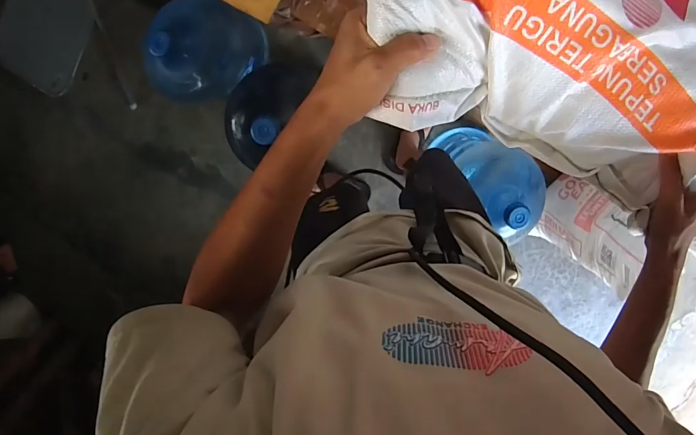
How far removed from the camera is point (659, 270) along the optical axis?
0.308 m

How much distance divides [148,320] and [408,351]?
0.621 ft

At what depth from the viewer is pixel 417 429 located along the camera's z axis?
0.540ft

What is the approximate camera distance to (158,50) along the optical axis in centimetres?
70.9

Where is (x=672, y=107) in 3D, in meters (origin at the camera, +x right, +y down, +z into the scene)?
(0.274, -0.091, 0.260)

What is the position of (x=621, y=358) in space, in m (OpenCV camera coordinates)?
(0.273, 0.150, 0.335)

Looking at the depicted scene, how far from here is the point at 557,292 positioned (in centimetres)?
140.7

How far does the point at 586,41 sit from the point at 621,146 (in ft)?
0.364

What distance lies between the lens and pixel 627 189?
0.327 metres

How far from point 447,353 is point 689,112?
0.963ft

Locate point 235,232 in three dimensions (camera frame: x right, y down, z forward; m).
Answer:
(-0.091, 0.012, 0.324)

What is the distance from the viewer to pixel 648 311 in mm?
317

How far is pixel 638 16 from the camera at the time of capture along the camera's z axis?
22.5 centimetres

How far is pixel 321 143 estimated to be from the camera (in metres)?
0.308

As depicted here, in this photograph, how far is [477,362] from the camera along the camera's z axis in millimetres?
208
